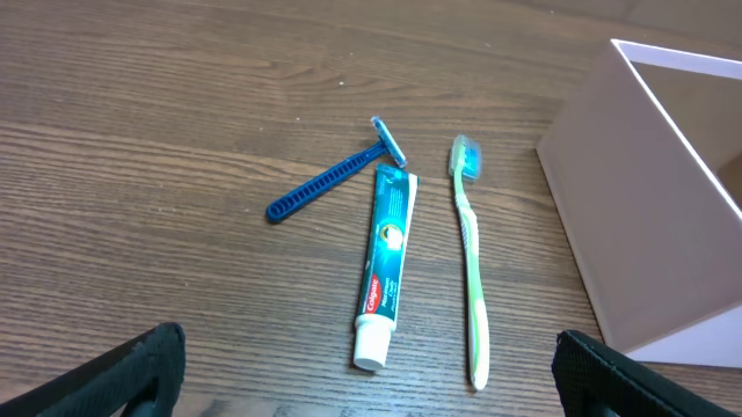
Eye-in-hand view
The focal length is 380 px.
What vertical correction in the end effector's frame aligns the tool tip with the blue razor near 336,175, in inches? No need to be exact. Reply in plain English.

In gripper coordinates, the vertical correction needed to align with the blue razor near 336,175 is 1in down.

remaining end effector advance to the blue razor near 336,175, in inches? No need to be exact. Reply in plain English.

The fingertips would draw even with the blue razor near 336,175 after a forward move of 7in.

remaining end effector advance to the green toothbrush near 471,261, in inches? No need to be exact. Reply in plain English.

The fingertips would draw even with the green toothbrush near 471,261 after a forward move of 5in.

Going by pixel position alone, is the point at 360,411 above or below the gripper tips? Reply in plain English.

The point at 360,411 appears below the gripper tips in the photo.

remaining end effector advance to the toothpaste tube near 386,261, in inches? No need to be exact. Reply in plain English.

The fingertips would draw even with the toothpaste tube near 386,261 after a forward move of 5in.

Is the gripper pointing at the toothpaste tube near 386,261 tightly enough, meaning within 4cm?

No.

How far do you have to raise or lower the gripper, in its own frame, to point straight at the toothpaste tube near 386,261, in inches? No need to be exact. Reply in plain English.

The gripper's vertical error to the toothpaste tube near 386,261, expressed in its own frame, is 2in down.

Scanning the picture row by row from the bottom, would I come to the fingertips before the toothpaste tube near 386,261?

Yes.

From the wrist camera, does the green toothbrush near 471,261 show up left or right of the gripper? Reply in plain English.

Horizontally, the green toothbrush near 471,261 is offset from the gripper to the right.

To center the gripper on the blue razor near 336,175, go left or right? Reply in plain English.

The blue razor near 336,175 is positioned to the gripper's left.

